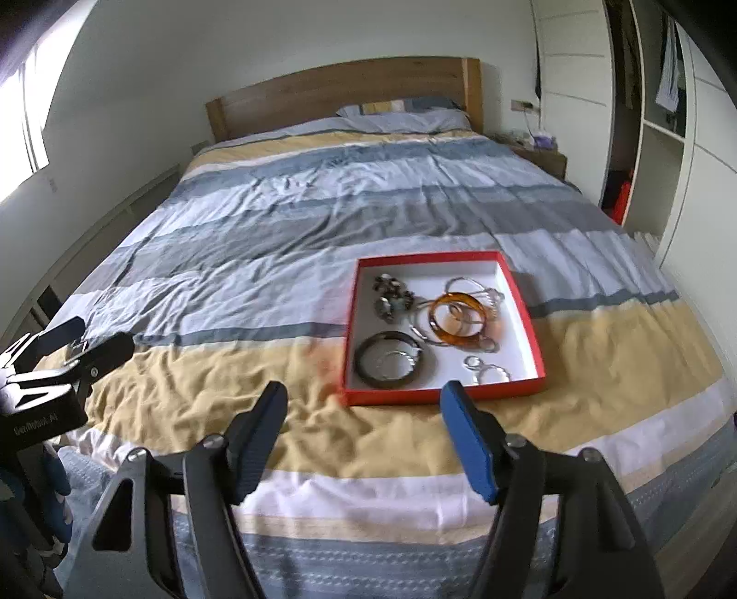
Input: What's the straight distance from the wooden headboard at 346,92 over to the striped bedcover at 231,369?
Output: Around 178.4 centimeters
Input: How much distance separates the camera from the shallow red tray at 414,396?
Output: Around 25.1 centimeters
Input: How much more distant from the viewpoint is the striped bedcover at 231,369 than the surface at 490,385?
Output: Around 8.3 centimeters
Input: Say which is more distant from the camera: the wooden headboard at 346,92 or the surface at 370,459.
Output: The wooden headboard at 346,92
Input: Give me the depth of the pillow at 423,104.
Output: Around 133.6 centimeters
